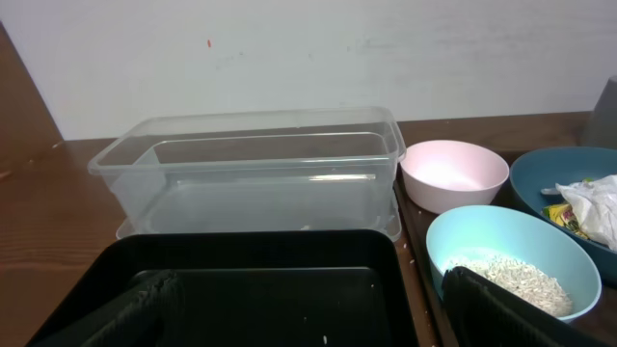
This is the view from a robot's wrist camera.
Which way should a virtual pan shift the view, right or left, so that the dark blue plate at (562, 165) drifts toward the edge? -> left
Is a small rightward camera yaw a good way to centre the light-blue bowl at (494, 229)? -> yes
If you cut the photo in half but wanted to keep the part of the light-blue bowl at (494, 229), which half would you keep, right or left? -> right
